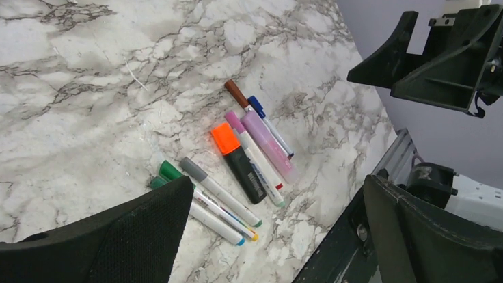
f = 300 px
Side of the grey cap located at (189,166) the gripper is on (as seen in the image): right
Compared with the orange cap located at (223,134), the jaws are further to the right in the image.
